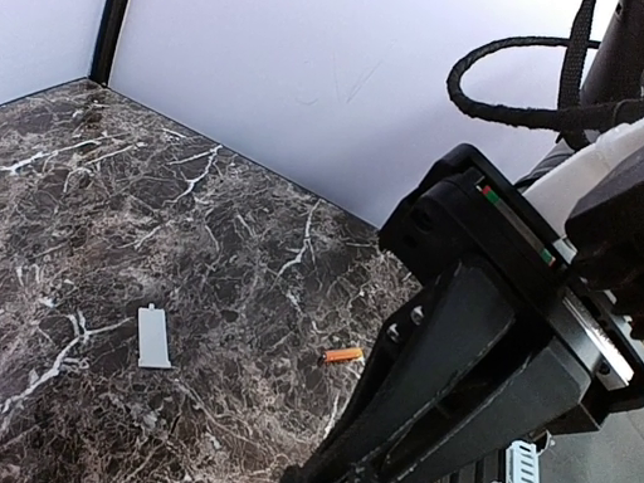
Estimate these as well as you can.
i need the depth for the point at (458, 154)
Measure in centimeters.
12.2 centimeters
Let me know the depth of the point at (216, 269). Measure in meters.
0.434 meters
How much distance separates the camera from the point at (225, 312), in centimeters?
39.7 centimeters
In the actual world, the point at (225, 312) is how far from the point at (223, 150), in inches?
12.5 inches
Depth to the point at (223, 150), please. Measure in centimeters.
63.2 centimeters
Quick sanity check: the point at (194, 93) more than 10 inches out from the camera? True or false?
true
